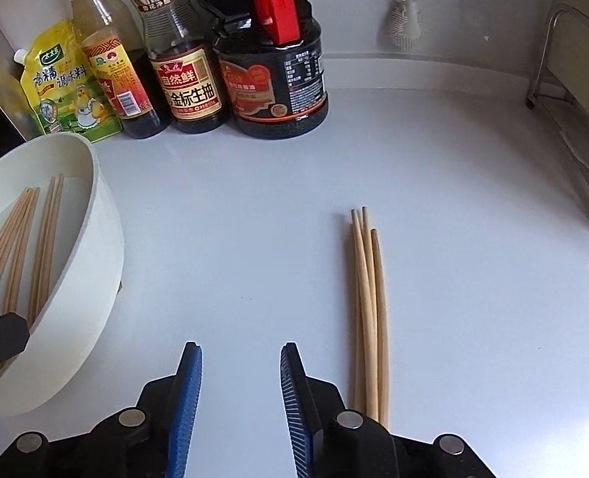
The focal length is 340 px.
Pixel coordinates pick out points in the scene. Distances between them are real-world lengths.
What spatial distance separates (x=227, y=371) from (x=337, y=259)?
0.111 meters

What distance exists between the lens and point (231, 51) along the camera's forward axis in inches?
10.20

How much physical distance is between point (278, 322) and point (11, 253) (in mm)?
280

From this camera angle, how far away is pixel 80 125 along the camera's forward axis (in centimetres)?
36.1

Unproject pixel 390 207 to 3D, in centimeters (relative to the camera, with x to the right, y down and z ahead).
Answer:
(7.9, -2.7, 27.0)

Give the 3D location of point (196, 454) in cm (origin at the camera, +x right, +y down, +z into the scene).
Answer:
(-5.7, 13.4, 17.4)

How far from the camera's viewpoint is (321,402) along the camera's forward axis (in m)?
0.085

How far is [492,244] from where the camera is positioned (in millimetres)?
243

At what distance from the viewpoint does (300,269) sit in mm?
245

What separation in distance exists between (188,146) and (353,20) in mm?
236

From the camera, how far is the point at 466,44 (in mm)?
318

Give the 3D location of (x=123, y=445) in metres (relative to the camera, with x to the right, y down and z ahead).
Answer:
(-0.037, 0.045, 0.057)

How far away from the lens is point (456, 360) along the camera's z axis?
196mm

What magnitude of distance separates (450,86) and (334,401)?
40.8cm

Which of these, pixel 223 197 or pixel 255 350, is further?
pixel 223 197

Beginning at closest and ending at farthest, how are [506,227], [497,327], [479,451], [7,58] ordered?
1. [479,451]
2. [497,327]
3. [506,227]
4. [7,58]

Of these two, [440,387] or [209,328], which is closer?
[440,387]

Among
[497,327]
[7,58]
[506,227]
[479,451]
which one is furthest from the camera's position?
[7,58]

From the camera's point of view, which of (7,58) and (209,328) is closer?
(209,328)

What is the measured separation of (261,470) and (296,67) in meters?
0.303

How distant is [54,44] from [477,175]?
0.499m

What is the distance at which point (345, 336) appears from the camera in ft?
0.700

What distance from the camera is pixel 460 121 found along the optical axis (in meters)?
0.331
